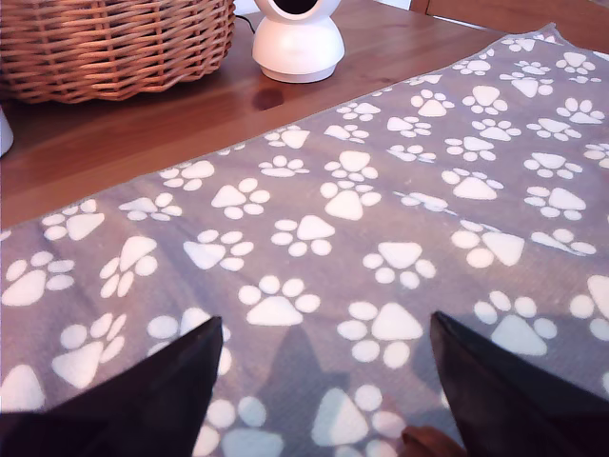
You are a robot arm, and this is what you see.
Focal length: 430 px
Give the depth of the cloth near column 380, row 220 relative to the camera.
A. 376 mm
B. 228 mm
B. 228 mm
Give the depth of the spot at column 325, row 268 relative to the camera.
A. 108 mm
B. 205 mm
B. 205 mm
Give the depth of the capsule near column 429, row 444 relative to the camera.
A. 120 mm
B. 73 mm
A. 120 mm
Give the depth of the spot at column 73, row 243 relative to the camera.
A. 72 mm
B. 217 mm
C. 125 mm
B. 217 mm
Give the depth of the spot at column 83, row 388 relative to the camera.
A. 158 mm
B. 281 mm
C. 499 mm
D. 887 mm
A. 158 mm
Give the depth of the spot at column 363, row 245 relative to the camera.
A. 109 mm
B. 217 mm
B. 217 mm
